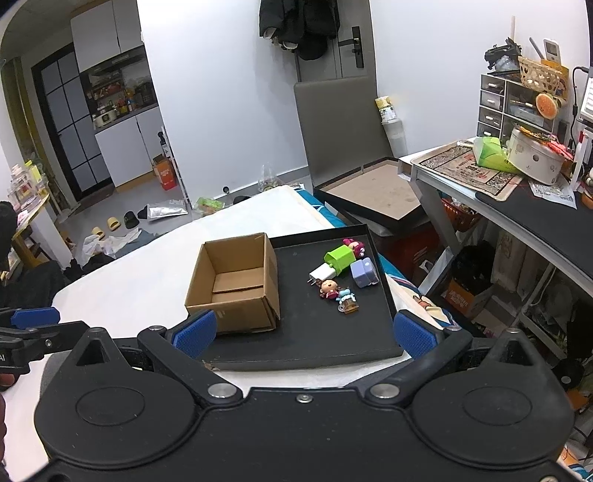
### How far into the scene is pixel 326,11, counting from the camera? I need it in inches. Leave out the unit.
39.4

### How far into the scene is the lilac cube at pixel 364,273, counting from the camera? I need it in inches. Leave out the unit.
21.3

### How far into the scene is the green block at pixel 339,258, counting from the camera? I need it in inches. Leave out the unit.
22.8

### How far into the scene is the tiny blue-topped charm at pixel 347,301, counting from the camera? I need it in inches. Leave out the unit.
20.6

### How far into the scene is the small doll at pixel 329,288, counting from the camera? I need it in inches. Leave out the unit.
21.6

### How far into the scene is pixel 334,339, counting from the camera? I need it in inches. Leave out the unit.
19.0

